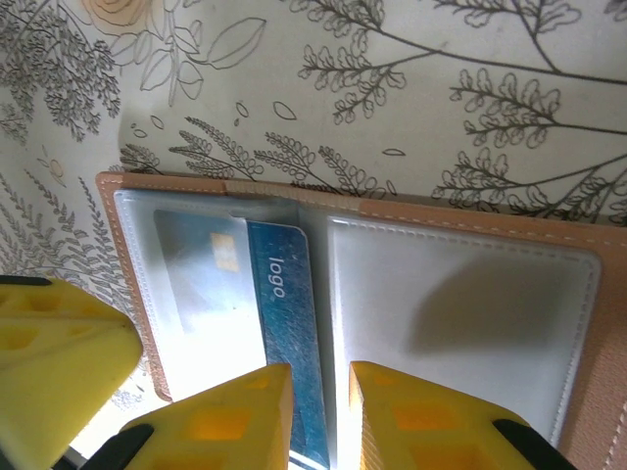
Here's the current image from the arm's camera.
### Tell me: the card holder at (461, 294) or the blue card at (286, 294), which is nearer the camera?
It's the card holder.

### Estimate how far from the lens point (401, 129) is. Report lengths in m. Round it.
Around 0.08 m.

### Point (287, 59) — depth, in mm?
The depth is 88 mm.

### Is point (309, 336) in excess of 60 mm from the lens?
yep

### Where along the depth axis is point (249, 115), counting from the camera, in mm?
Point (249, 115) sits about 99 mm away.

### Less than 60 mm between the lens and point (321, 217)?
nope

